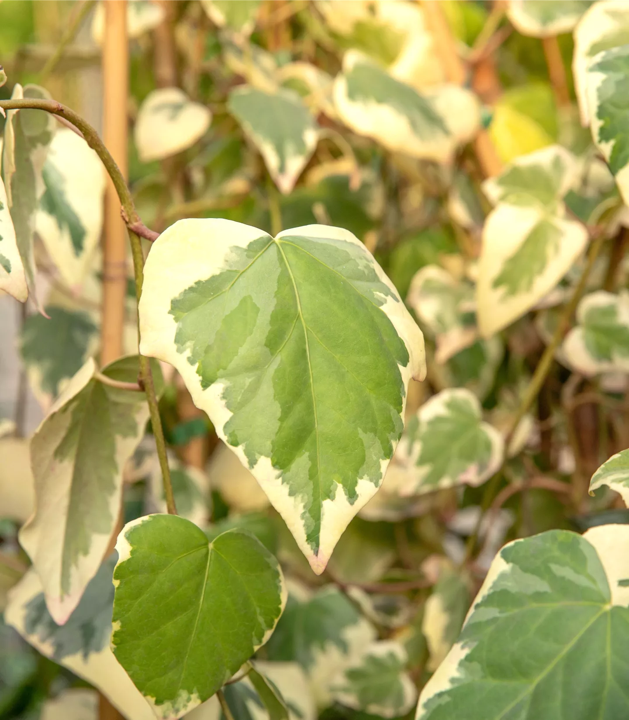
**Pixel (x=520, y=374) closer than the wooden stake seen at (x=114, y=207)? Reply YES or NO.**
NO.

**The ivy stem seen at (x=537, y=386) is how far from the camera, in mm? Roughly is fine.**
About 556 mm.

**Of the variegated ivy leaf seen at (x=287, y=361) and pixel (x=265, y=103), is the latter farther from the camera? Reply YES or NO.**
YES.

**I need to know which is nearer the camera, pixel (x=627, y=29) or pixel (x=609, y=568).**
Going with pixel (x=609, y=568).

**how far the ivy stem seen at (x=537, y=386) from the wooden stake seen at (x=114, y=207)
Give it in mm. Roughly is fine.**
approx 240 mm

**Next, the distance between the variegated ivy leaf seen at (x=287, y=361) and pixel (x=627, y=29). Give it in mm. Roughly is fine.**
About 241 mm.

